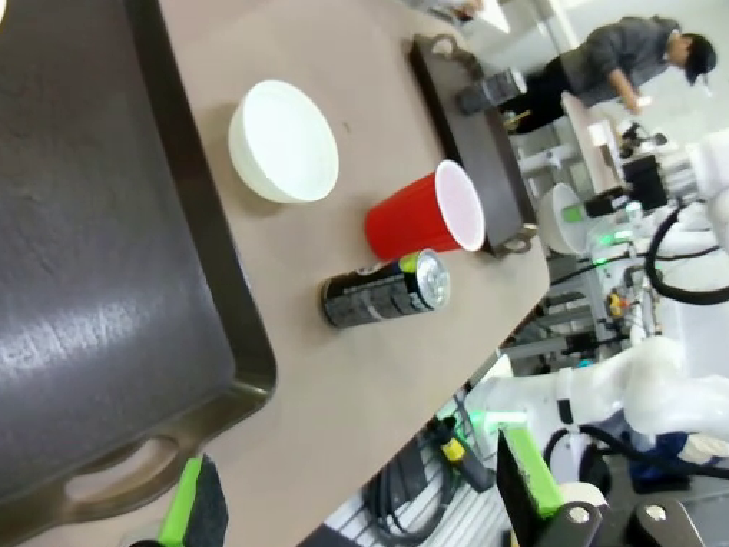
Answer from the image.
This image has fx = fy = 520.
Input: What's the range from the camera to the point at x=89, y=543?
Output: Close to 0.271 metres.
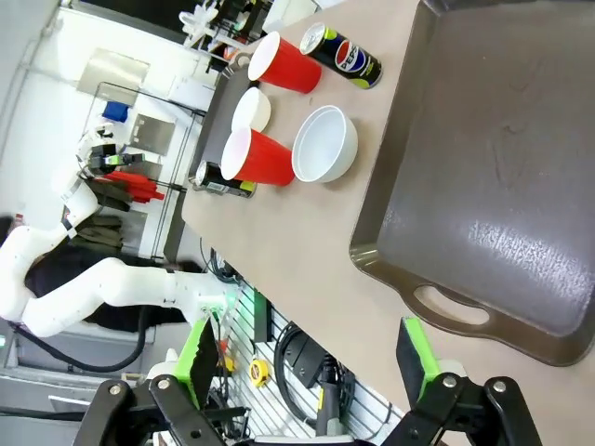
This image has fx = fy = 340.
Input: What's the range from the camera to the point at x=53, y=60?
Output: Close to 3.004 metres.
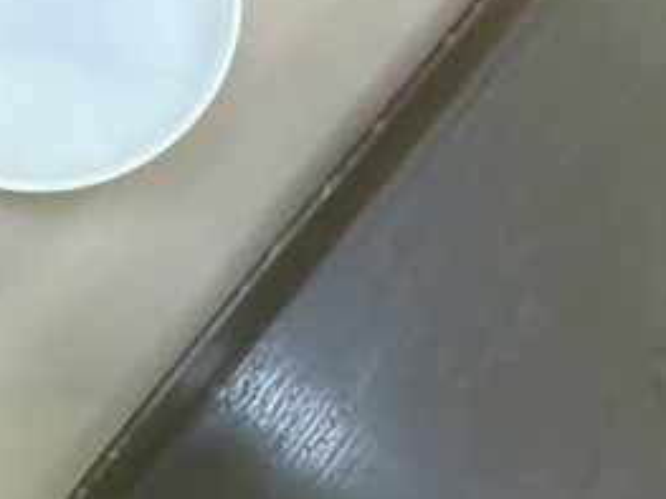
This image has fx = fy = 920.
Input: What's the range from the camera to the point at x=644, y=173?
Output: Close to 0.342 metres.
